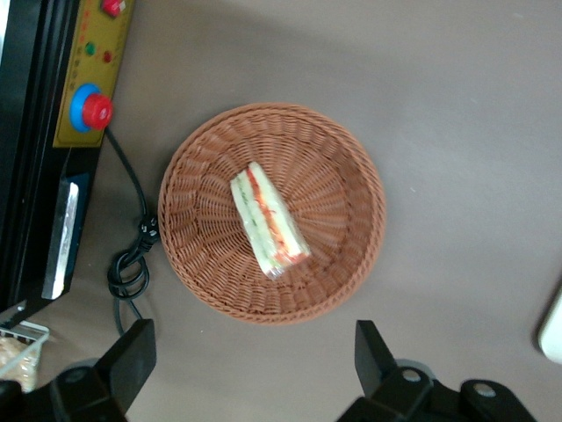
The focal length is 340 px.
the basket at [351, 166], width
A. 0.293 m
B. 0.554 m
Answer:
A
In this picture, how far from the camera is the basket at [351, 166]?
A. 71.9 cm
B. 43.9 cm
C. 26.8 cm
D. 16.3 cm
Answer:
B
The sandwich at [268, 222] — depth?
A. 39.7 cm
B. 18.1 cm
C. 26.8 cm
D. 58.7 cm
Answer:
A
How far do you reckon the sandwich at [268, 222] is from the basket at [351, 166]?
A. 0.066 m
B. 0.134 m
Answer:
B
